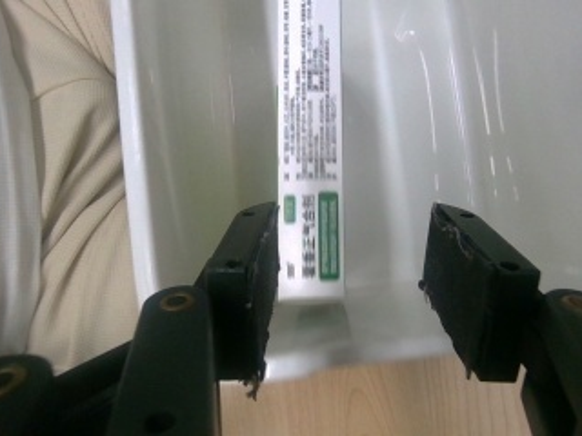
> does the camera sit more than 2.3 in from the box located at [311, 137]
Yes.
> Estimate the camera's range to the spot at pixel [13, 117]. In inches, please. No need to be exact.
Somewhere near 11 in.
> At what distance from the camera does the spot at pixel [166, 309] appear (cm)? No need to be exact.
It's about 7 cm away.
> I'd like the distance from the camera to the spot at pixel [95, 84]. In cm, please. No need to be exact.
Maybe 32 cm.
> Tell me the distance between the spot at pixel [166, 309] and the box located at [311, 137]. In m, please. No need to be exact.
It's about 0.09 m.
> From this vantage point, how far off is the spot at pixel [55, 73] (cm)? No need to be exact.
31 cm.
